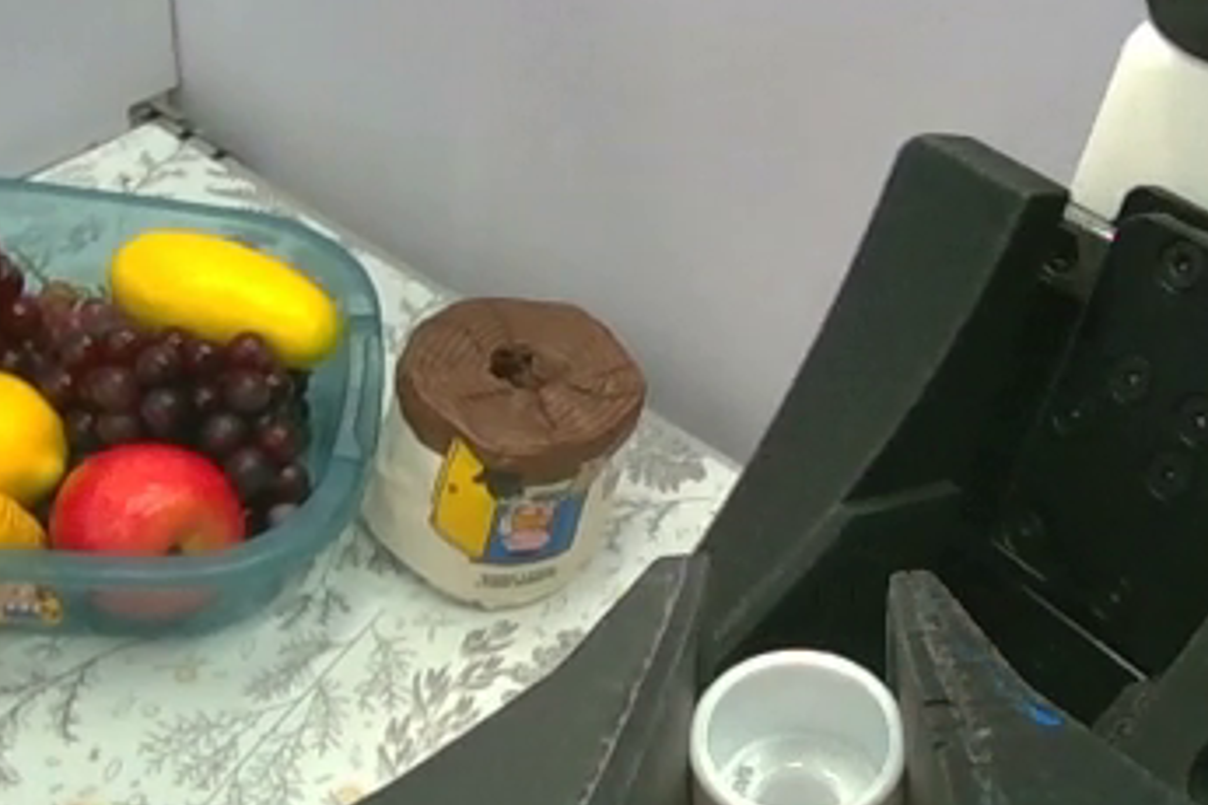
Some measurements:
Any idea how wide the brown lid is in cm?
11.4 cm.
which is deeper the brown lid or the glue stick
The brown lid.
